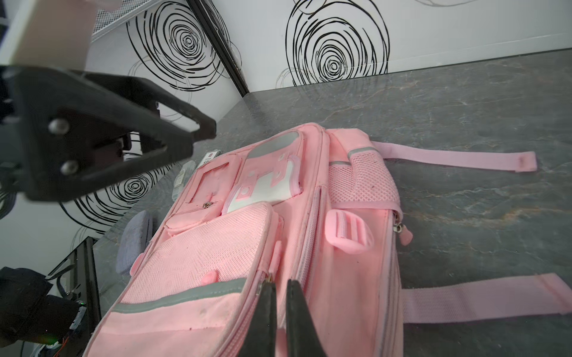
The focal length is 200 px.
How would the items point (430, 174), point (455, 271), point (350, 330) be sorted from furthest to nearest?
point (430, 174), point (455, 271), point (350, 330)

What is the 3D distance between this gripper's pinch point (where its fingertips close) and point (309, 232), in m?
0.06

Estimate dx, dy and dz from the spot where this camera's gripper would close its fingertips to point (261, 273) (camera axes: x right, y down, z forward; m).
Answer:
(-0.012, 0.013, 0.047)

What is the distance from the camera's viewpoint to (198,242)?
8.11 inches

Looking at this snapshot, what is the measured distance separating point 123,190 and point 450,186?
0.83m

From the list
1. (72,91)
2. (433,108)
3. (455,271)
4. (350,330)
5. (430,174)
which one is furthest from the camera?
(433,108)

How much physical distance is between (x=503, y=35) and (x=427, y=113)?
195 mm

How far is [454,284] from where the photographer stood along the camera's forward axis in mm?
185

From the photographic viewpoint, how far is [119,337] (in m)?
0.16

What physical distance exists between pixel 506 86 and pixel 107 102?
0.48m

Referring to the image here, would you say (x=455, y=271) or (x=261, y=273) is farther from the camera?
(x=455, y=271)

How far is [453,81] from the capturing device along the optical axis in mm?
352

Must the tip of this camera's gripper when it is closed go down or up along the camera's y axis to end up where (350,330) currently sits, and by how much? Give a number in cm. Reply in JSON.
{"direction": "down", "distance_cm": 3.7}

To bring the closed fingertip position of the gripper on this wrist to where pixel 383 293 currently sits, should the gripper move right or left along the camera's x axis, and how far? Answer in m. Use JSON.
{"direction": "right", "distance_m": 0.073}

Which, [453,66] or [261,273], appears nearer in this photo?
[261,273]

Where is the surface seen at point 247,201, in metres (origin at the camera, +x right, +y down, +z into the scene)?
(-0.038, 0.027, 0.238)

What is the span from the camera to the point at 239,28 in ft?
2.29

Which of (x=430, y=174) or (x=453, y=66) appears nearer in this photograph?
(x=430, y=174)

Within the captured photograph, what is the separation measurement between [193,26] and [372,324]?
2.970ft

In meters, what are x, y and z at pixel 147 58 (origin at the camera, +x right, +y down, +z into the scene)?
(-0.422, -0.357, 0.636)

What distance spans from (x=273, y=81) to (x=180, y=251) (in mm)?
695

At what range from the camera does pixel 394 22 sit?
427mm

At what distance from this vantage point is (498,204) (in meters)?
0.21

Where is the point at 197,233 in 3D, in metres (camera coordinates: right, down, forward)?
(-0.089, 0.058, 0.216)

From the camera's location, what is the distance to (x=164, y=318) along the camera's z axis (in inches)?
6.17

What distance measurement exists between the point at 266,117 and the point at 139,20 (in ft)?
1.56

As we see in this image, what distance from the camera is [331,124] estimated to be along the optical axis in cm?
43.1
